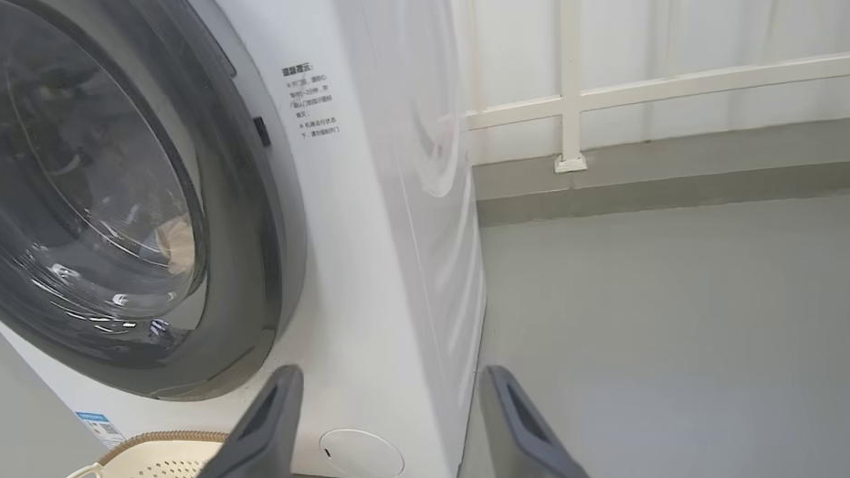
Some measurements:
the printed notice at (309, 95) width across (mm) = 32
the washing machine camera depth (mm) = 429
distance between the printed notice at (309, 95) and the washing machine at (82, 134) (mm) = 273
